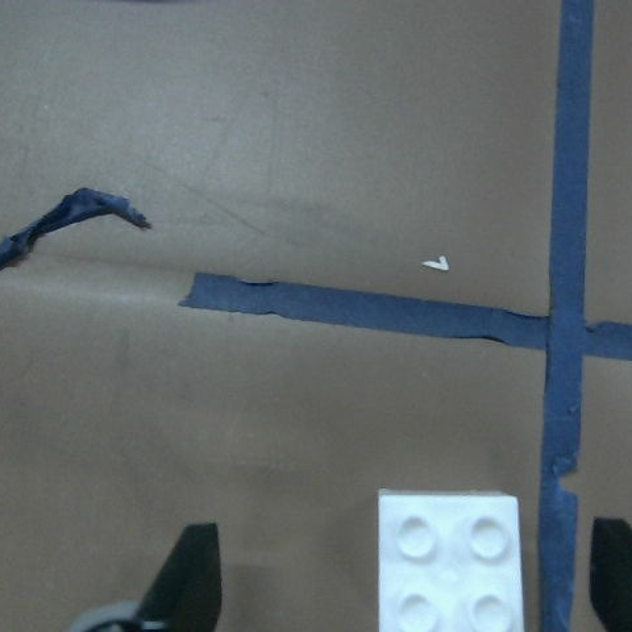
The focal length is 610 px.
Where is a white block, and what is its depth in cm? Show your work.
Position in the image: (449, 545)
Opposite edges: (379, 560), (519, 560)
Size in pixels = 519 - 379 = 140 px
Physical size: about 3.1 cm
Distance from the camera = focal length * physical size / size in pixels = 610 * 3.1 / 140 = 13.5 cm
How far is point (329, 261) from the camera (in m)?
0.173
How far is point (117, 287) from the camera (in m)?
0.171
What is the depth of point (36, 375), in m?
0.166
